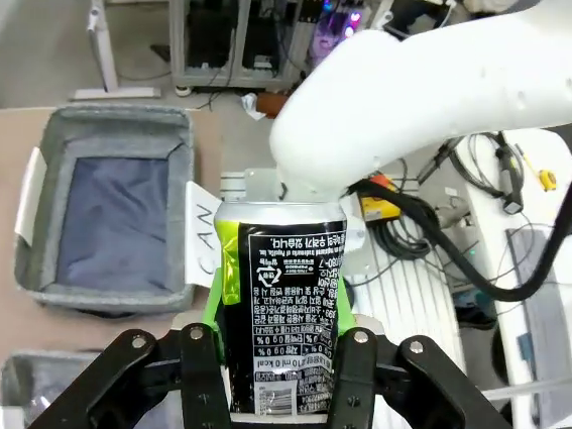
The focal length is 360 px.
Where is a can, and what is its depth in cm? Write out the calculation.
Pixel: (281, 247)
Opposite edges: (222, 308), (336, 308)
Apparent size = 336 − 222 = 114 px
Actual size ≈ 4.0 cm
Depth = focal length × actual size / apparent size = 360 × 4.0 / 114 = 12.6 cm
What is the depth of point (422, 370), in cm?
9.3
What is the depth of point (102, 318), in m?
0.460
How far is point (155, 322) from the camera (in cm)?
47.7
